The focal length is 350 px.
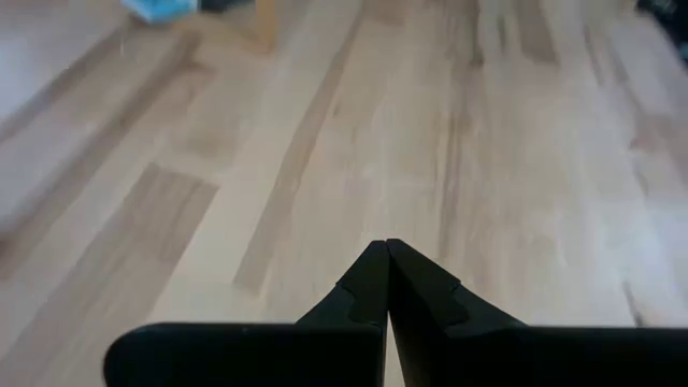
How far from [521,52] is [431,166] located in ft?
0.736

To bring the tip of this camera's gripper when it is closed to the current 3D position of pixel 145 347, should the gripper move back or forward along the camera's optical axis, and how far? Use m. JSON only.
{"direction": "back", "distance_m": 0.075}

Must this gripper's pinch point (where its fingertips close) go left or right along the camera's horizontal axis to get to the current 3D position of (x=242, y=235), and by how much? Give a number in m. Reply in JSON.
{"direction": "left", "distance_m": 0.070}

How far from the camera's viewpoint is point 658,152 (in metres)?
0.324

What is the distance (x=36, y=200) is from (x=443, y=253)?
233 mm

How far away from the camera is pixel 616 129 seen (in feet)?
1.086

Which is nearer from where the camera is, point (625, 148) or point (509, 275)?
point (509, 275)

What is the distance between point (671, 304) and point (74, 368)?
1.127ft

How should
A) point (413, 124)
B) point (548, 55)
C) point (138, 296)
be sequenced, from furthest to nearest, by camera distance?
1. point (548, 55)
2. point (413, 124)
3. point (138, 296)

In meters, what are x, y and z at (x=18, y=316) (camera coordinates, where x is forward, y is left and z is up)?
(0.155, 0.148, -0.054)

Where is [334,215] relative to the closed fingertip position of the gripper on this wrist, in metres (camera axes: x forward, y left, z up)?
(0.107, 0.018, 0.007)

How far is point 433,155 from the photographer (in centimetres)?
26.4

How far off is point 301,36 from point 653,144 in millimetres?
348

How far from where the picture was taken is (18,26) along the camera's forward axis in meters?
0.253

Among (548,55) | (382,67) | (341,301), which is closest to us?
(341,301)

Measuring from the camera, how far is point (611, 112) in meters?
0.346

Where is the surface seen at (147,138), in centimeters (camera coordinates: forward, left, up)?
(22.2, 12.8, 3.8)

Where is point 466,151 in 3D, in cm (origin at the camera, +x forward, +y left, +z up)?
(27.3, -9.3, 3.6)

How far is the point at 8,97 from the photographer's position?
0.218m

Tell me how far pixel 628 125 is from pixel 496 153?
0.563 feet

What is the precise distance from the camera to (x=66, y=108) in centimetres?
22.2

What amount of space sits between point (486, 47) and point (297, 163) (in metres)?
0.266

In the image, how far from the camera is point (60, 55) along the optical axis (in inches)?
9.67

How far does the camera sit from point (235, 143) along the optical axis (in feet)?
0.764

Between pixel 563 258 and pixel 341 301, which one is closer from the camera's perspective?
pixel 341 301

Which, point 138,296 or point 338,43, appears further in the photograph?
point 338,43

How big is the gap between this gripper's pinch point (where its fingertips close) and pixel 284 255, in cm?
9.9
